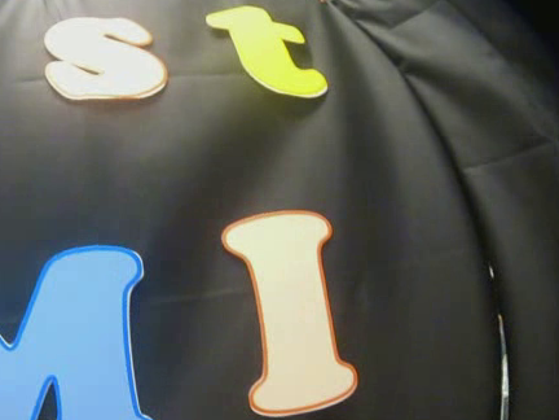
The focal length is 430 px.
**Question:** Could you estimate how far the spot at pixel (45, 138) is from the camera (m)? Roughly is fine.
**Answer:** approximately 0.49 meters

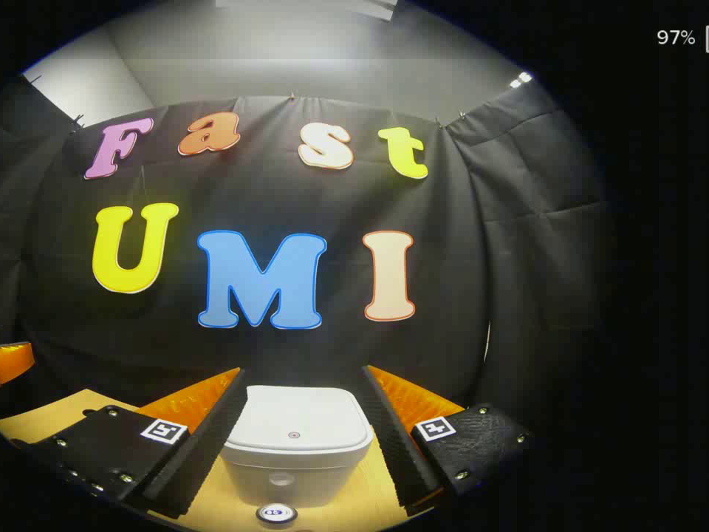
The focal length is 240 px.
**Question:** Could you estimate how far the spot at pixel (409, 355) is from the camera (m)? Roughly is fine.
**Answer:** approximately 0.68 meters

